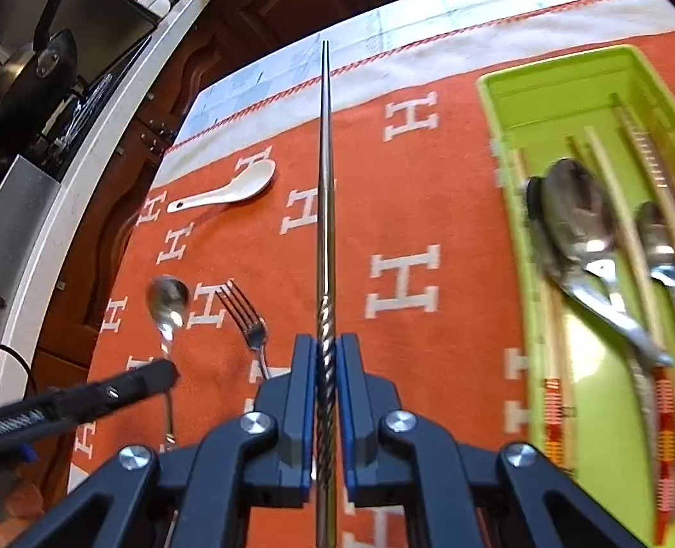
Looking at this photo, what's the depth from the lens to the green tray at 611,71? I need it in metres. 0.187m
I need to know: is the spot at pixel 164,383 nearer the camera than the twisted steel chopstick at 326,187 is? no
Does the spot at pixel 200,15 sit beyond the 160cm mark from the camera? no
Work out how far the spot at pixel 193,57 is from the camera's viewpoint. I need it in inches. 27.2in
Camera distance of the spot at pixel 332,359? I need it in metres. 0.117m
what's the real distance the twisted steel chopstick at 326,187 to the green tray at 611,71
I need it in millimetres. 216mm
